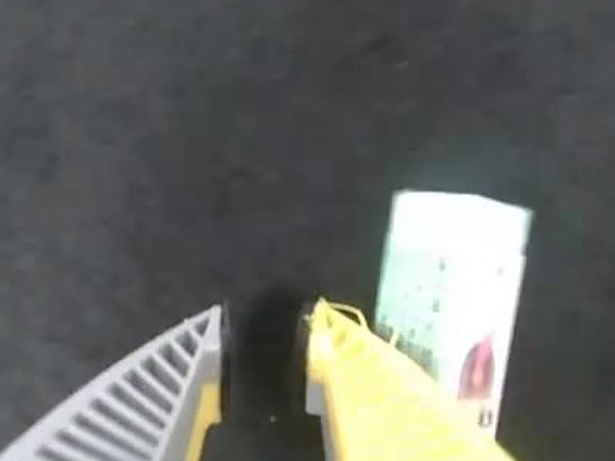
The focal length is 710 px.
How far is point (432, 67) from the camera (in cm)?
14.0
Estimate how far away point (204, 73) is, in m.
0.142
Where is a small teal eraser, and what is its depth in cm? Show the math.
Position in the image: (455, 281)
Edge pixels: (377, 295), (514, 319)
Size in pixels = √((514 − 377)² + (319 − 295)²) = 139 px
Actual size ≈ 2.7 cm
Depth = focal length × actual size / size in pixels = 710 × 2.7 / 139 = 13.8 cm
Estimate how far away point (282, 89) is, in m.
0.142
